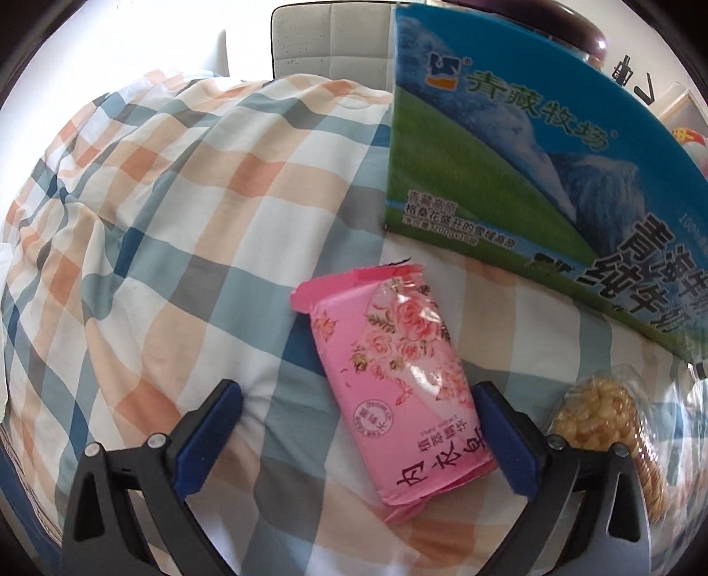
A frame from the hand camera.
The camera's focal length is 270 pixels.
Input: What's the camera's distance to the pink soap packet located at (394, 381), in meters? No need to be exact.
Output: It's 0.09 meters away.
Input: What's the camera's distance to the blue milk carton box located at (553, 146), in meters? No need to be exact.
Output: It's 0.06 meters away.
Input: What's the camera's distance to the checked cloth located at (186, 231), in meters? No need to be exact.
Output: It's 0.13 meters away.
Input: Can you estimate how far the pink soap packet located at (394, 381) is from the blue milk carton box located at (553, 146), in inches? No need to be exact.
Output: It's about 4 inches.
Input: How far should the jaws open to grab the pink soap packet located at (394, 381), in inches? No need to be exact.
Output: Best guess: 2 inches.
